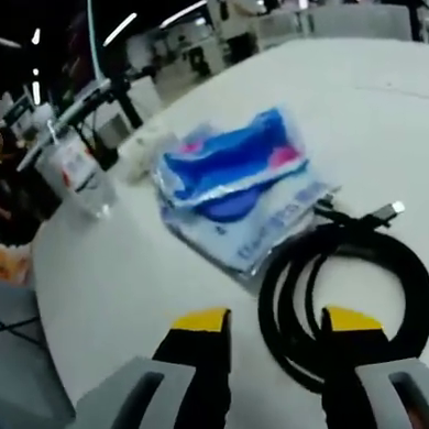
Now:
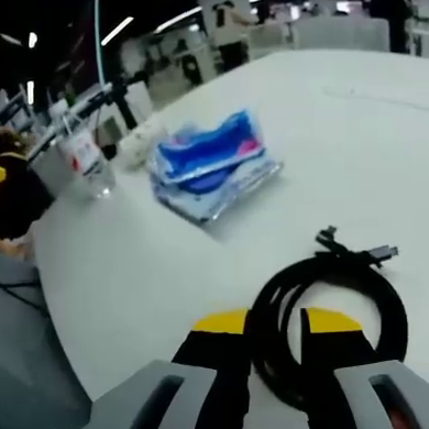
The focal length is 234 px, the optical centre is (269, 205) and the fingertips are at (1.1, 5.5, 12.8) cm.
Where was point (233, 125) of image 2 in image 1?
[263, 128]
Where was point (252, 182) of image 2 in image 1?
[300, 215]
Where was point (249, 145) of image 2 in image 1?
[284, 155]
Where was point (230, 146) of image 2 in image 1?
[259, 156]
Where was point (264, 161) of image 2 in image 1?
[310, 180]
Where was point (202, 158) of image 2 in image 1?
[223, 172]
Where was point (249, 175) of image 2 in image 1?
[292, 202]
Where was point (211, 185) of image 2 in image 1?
[238, 211]
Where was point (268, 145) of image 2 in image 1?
[309, 154]
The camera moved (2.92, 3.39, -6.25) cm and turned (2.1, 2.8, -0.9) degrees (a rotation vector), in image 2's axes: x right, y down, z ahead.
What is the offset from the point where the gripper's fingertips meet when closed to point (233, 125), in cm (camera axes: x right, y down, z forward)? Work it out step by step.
Same point in image 1: (263, 128)
Lens distortion: small
With the camera's turn undone = (263, 128) rotated by (-2.1, -2.8, 0.9) degrees = (253, 137)
Shift in x = 253 - 233 = 20 px
Pixels from centre = 253 - 269 = -16 px
Depth = (focal length · move right - pixels from centre · move ahead) / shift = (234 · 2.92 - (-16) · (-6.25)) / 20 = (683.28 - 100) / 20 = 583.28 / 20 = 29.2 cm
Right of the camera ≈ -4.6 cm
Down from the camera ≈ -10.4 cm
Offset = (right, down, depth) - fingertips = (-4.6, -10.4, 29.2) - (1.1, 5.5, 12.8) = (-5.7, -15.9, 16.4) cm
Between the fingers? no
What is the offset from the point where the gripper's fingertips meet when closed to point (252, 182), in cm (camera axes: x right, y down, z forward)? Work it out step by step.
Same point in image 1: (300, 215)
Lens distortion: small
With the camera's turn undone = (300, 215) rotated by (-2.1, -2.8, 0.9) degrees = (288, 224)
Shift in y = 224 - 182 = 42 px
Pixels from centre = 224 - 205 = 19 px
Depth = (focal length · move down - pixels from centre · move ahead) / shift = (234 · 3.39 - 19 · (-6.25)) / 42 = (793.26 - (-118.75)) / 42 = 912.01 / 42 = 21.7 cm
Right of the camera = (x - centre x) · depth / focal length = (252 - 269) · 21.7 / 234 = -1.6 cm
Down from the camera = (y - centre y) · depth / focal length = (182 - 205) · 21.7 / 234 = -2.1 cm
Offset = (right, down, depth) - fingertips = (-1.6, -2.1, 21.7) - (1.1, 5.5, 12.8) = (-2.7, -7.6, 8.9) cm
Between the fingers? no
